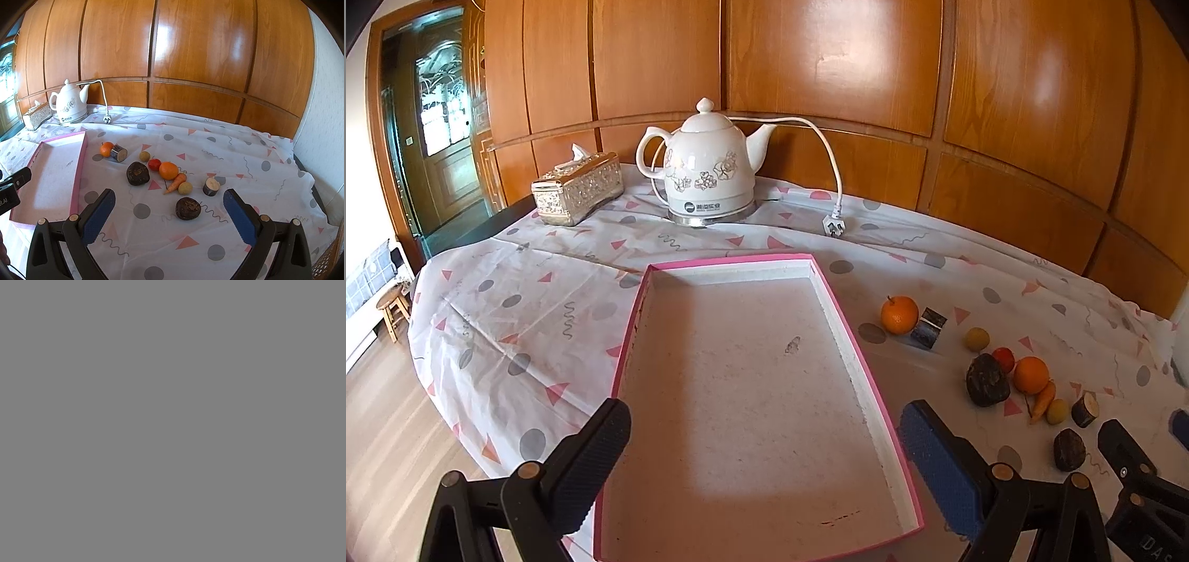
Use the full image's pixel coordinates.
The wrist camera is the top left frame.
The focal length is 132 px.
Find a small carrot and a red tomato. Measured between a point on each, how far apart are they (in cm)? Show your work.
Small carrot: pixel (177, 182), depth ≈ 26.2 cm
Red tomato: pixel (154, 165), depth ≈ 28.9 cm
Difference across the image ≈ 5.8 cm
Depth difference = 28.9 - 26.2 = 2.7 cm
Distance = √(difference across the image² + depth difference²) = √(5.8² + 2.7²) = 6.4 cm
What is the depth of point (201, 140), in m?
0.409
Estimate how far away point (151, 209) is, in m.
0.219
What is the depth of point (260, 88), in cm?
40.1
